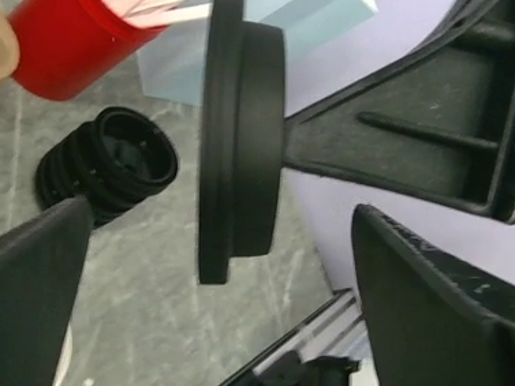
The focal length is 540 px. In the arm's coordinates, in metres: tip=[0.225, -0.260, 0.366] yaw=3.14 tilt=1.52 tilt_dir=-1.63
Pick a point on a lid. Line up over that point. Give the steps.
Lid: at (239, 139)
Spot straight below the gripper: (218, 213)
Error right in the picture ≈ -0.005 m (measured parallel to the ground, though from here the point appears right of the landing spot)
Error up in the picture ≈ 0.017 m
Picture right, in the arm's axes = (cos(yaw), sin(yaw)) = (cos(3.14), sin(3.14)) = (-1.000, 0.002)
Picture up, in the arm's axes = (-sin(yaw), cos(yaw)) = (-0.002, -1.000)
Move = error right × picture right + error up × picture up = -0.005 × (-1.000, 0.002) + 0.017 × (-0.002, -1.000) = (0.005, -0.017) m
Goal = tip + move = (0.225, -0.260) + (0.005, -0.017) = (0.230, -0.277) m
Distance to move = √(0.005² + (-0.017)²) = 0.018 m
Already lined up (within 0.02 m)? 0.018 < 0.02, so yes
